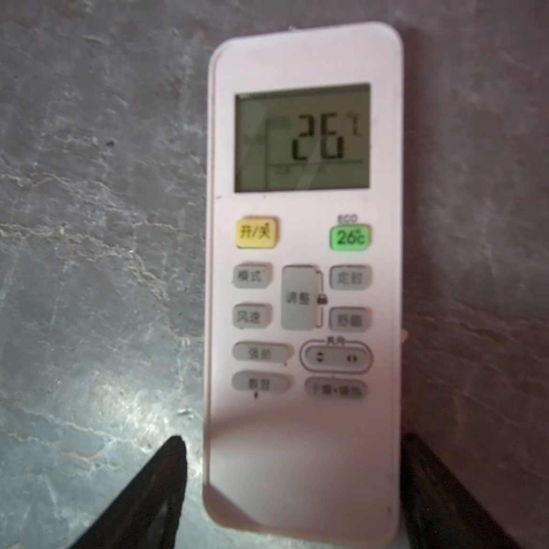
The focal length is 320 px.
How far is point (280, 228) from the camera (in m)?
0.090
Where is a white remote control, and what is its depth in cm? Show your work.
Position in the image: (303, 279)
Endpoints: (205, 282), (401, 284)
Size in pixels = √((401 − 205)² + (284 − 282)²) = 196 px
Physical size ≈ 5.6 cm
Distance = focal length × physical size / size in pixels = 320 × 5.6 / 196 = 9.1 cm
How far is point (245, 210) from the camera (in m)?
0.093
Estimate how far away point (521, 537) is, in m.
0.092
